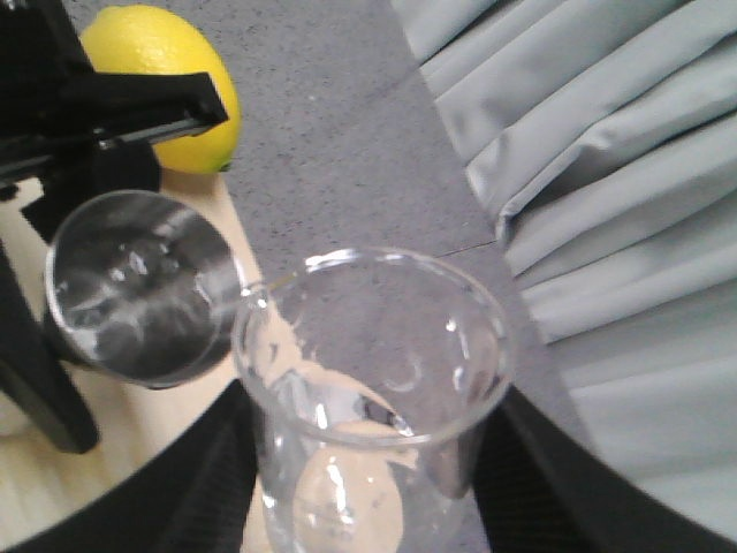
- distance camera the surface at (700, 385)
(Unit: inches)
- 19.3 in
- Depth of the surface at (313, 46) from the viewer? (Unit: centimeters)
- 48.1 cm
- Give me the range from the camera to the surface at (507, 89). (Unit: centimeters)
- 55.6 cm
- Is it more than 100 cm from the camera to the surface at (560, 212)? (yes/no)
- No
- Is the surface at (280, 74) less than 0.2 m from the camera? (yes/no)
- No
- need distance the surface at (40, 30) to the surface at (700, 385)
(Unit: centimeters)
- 53.1 cm
